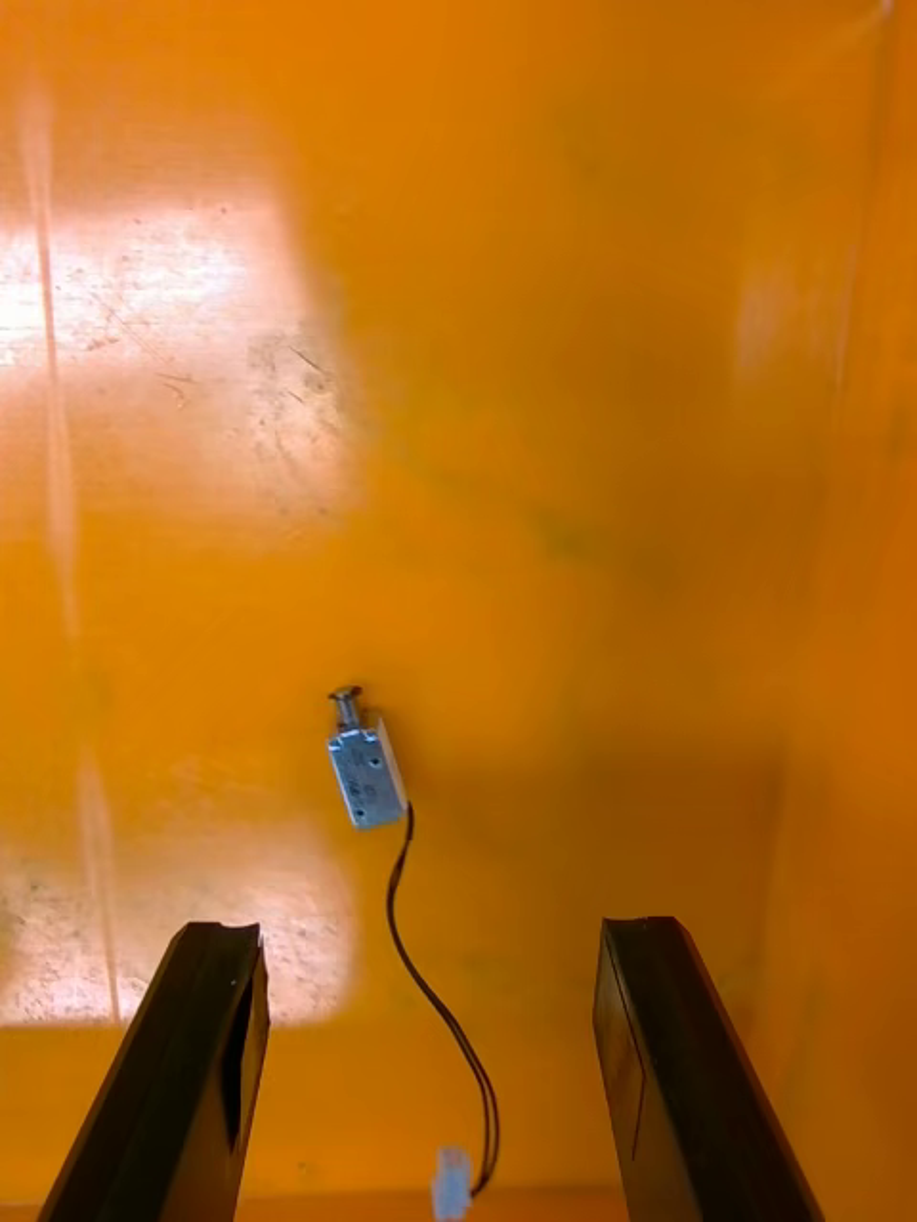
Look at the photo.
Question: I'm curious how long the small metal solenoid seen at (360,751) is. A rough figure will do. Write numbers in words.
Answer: twenty-eight millimetres

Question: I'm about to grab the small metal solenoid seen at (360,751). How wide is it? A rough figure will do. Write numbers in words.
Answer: twelve millimetres

